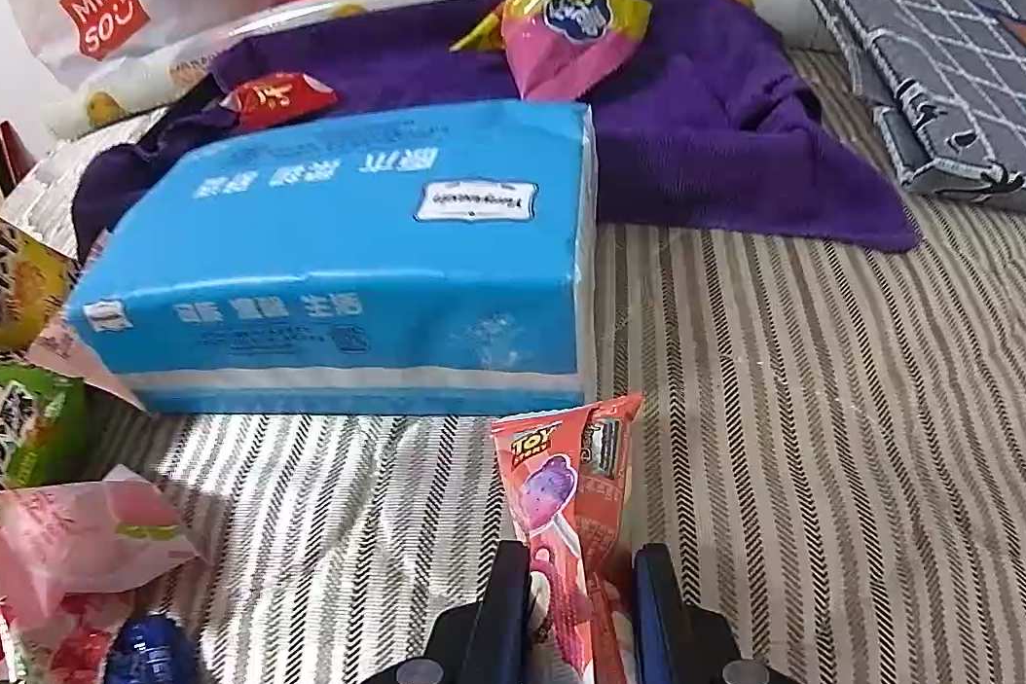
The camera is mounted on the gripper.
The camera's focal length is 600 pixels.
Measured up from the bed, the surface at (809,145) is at 4 centimetres.
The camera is 14 centimetres above the bed.
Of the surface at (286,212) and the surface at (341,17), the surface at (286,212) is higher.
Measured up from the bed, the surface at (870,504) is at 0 centimetres.
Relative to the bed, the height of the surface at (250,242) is 6 centimetres.
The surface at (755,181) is 2 centimetres above the bed.
